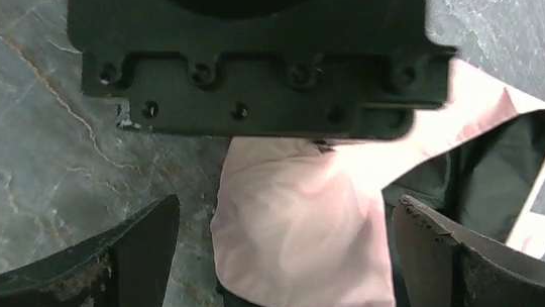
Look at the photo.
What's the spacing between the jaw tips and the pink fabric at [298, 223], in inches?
about 0.6 inches

